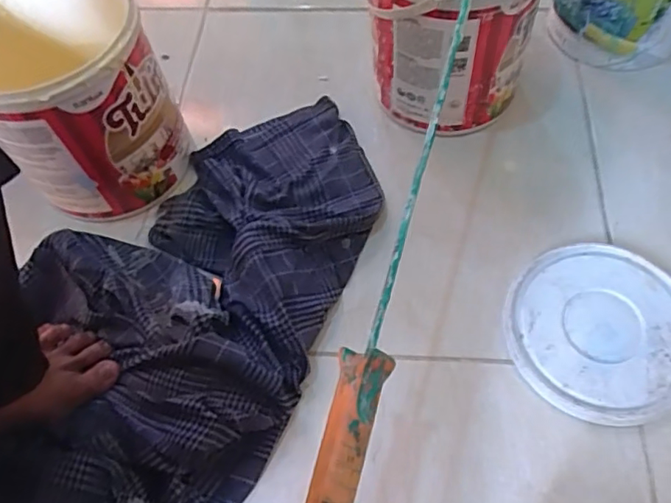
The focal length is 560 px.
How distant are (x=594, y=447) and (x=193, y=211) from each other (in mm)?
453

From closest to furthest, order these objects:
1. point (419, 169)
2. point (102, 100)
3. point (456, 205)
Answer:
point (419, 169)
point (102, 100)
point (456, 205)

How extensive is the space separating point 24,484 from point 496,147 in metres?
0.57

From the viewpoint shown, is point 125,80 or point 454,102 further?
point 454,102

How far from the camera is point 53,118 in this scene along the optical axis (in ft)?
1.65

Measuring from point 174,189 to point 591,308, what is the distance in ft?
1.53

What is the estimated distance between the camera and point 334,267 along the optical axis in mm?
563

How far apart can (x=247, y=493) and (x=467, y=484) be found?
0.613 ft

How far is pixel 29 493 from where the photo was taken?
0.46m

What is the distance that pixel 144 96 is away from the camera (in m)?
0.55

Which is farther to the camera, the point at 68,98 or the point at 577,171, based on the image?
the point at 577,171

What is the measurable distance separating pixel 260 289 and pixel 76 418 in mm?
202

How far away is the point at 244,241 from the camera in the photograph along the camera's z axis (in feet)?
1.72

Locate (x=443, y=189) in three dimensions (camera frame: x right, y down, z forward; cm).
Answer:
(12.1, -6.9, 61.6)

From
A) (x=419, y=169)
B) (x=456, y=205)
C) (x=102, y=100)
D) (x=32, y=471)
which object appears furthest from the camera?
(x=456, y=205)

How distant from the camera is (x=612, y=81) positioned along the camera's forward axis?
2.286ft

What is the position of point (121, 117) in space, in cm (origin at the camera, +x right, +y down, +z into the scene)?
(-19.9, -12.5, 53.8)

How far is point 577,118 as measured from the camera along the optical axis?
666mm

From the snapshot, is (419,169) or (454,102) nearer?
(419,169)

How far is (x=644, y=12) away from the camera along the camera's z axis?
2.041 feet

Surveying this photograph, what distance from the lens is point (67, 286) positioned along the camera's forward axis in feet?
1.83

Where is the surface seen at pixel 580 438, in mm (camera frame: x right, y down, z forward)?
(214, 163, 468)

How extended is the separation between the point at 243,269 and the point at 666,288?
16.05 inches
